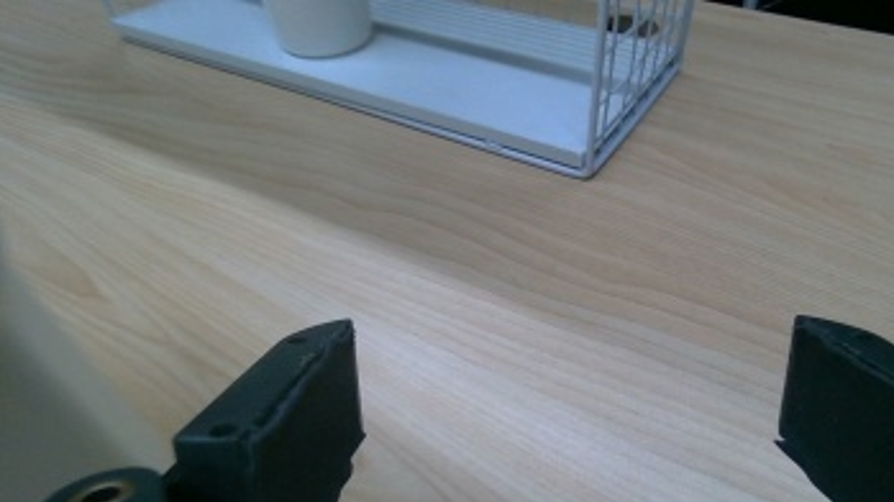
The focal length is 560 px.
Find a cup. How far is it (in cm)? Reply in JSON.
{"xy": [321, 26], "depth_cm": 35.0}
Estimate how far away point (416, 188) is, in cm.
29.7
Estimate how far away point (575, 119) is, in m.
0.32
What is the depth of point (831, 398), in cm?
7.9
